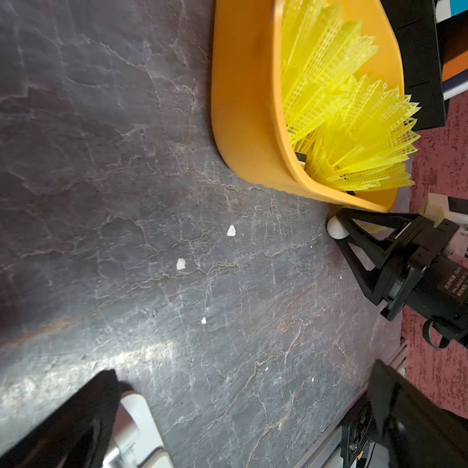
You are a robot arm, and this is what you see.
Question: Robot, is the neon yellow-green shuttlecock near (325, 46) under 7 cm from your finger tips?
[a] No [b] Yes
Answer: a

Question: Is the fingertip distance to the orange-yellow plastic storage box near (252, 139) shorter than 6 cm?
[a] Yes [b] No
Answer: b

